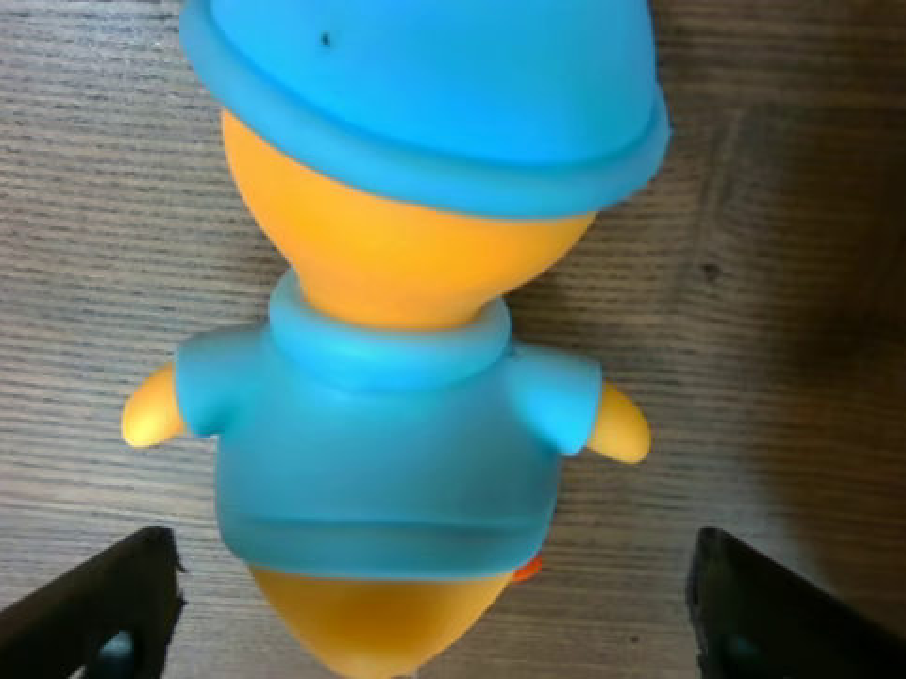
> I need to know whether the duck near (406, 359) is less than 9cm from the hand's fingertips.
Yes
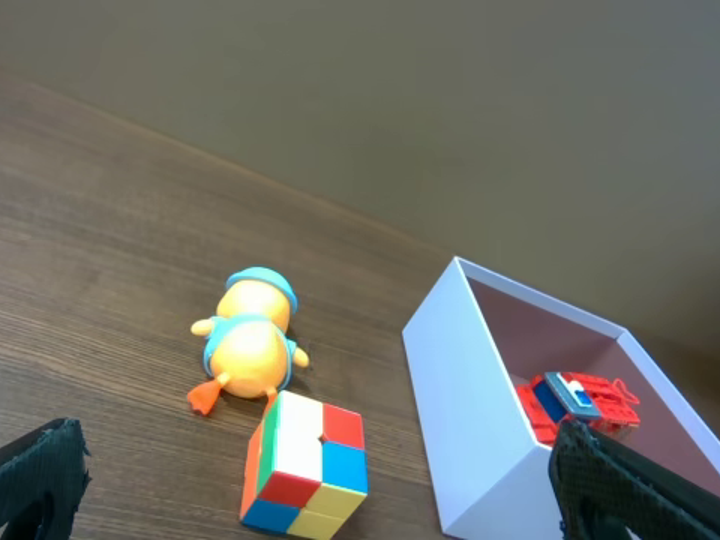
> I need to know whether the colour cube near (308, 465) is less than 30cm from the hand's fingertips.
Yes
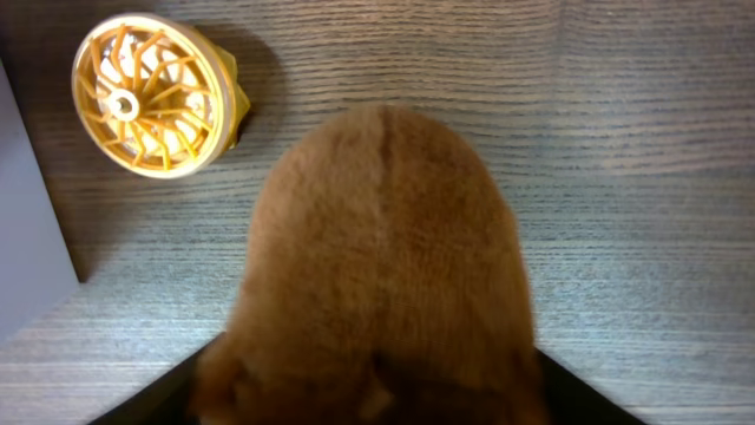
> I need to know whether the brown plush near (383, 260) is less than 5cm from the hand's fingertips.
Yes
